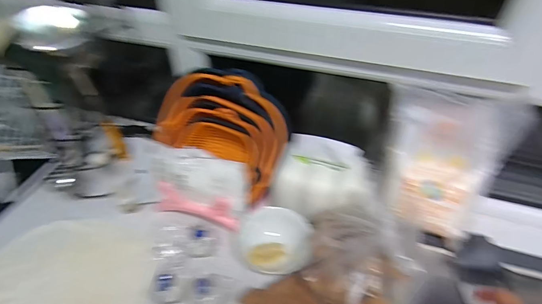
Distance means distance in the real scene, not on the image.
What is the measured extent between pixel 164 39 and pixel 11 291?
0.510m

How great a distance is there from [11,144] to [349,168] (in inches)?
28.16

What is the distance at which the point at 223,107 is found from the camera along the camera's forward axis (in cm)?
58.0

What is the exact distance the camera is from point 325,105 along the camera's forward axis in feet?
2.408

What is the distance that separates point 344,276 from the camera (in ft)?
1.477

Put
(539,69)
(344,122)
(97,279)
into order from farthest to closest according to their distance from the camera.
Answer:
(344,122)
(97,279)
(539,69)

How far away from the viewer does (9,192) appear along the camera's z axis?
0.642 m

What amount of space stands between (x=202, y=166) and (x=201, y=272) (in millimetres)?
183

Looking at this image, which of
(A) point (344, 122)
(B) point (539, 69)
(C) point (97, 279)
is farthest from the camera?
(A) point (344, 122)

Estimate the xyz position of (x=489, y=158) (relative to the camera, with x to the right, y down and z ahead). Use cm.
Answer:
(34.8, 1.0, 50.3)

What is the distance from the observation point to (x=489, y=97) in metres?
0.477

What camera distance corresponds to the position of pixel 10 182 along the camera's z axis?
25.25 inches

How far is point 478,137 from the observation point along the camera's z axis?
500mm

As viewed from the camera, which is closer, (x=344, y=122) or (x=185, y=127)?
(x=185, y=127)

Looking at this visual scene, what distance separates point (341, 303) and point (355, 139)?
1.250ft

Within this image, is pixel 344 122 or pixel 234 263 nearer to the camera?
pixel 234 263

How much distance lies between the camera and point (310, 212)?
567 millimetres

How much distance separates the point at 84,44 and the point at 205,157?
290 mm

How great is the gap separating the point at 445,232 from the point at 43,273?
70.0 centimetres

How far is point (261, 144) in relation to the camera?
57.2 centimetres

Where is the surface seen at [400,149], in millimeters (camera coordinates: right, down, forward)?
(221, -4, 539)

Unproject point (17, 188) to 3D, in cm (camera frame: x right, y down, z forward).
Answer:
(-52.9, 7.7, 65.7)

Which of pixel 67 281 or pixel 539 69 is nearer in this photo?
pixel 539 69
